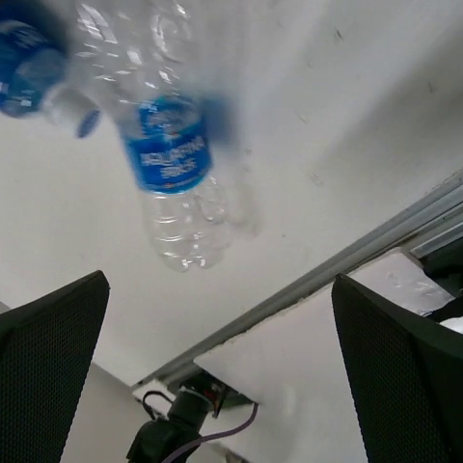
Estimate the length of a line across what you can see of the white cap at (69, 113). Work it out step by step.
Physical size ≈ 2.7 cm
Endpoints: (61, 127), (81, 94)
Size in the image = sqrt((81 - 61)^2 + (127 - 94)^2) = 39 px
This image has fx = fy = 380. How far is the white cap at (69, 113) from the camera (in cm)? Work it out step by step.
Distance from the camera = focal length * physical size / size in the image = 380 * 2.7 / 39 = 26.3 cm
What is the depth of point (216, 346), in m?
0.53
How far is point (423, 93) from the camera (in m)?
0.20
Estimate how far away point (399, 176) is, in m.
0.24
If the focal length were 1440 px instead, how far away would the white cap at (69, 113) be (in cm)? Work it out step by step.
Distance from the camera = focal length * physical size / size in the image = 1440 * 2.7 / 39 = 99.7 cm
